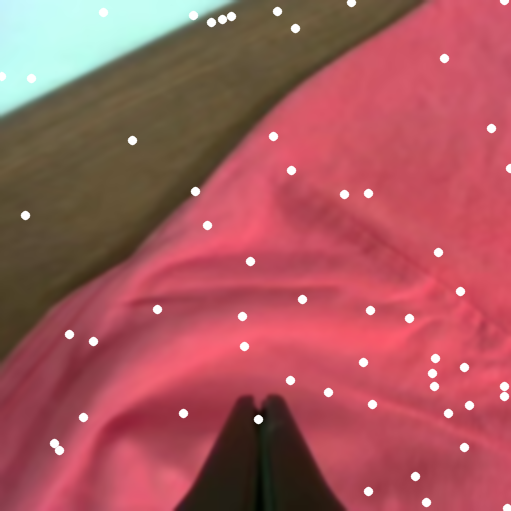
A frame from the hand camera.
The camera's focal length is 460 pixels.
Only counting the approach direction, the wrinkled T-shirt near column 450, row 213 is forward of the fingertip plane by 9.9 cm.
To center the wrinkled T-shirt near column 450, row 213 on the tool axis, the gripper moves 7.3 cm right and 0.8 cm up.
